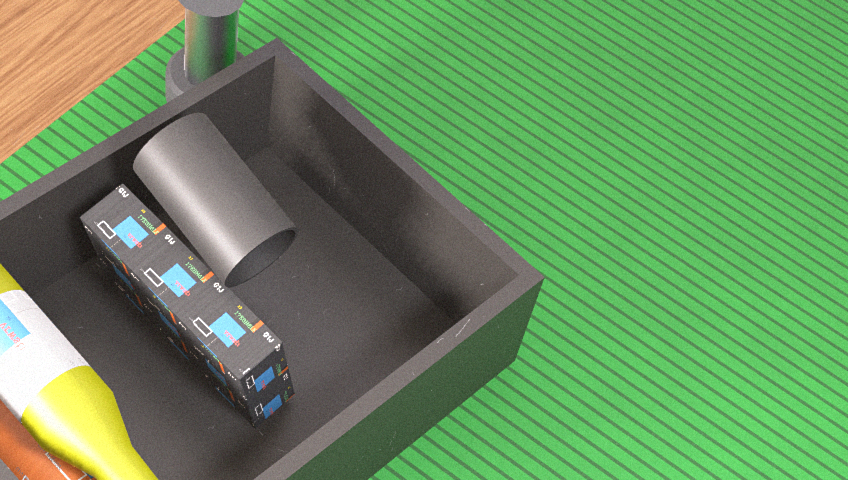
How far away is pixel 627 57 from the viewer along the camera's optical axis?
1.467 meters

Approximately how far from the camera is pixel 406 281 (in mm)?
1280

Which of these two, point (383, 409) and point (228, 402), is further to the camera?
point (228, 402)

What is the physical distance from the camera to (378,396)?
42.46 inches

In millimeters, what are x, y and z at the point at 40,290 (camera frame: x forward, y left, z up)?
(1226, 301, -40)

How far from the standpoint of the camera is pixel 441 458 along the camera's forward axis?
1.193m

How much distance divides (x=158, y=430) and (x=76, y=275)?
15.4 centimetres

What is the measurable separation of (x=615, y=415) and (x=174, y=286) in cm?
36.5

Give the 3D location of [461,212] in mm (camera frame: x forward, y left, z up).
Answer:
(1182, -28, 21)

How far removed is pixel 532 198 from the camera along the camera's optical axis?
4.439 ft

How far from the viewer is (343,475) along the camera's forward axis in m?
1.121

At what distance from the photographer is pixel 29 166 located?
1.299m

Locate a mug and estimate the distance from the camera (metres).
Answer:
(215,199), 1.101 metres

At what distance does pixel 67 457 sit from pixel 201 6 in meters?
0.384

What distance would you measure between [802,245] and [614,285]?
18.2 centimetres

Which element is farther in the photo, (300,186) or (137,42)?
(137,42)

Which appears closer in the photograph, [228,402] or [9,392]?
[9,392]

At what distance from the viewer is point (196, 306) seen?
3.673ft
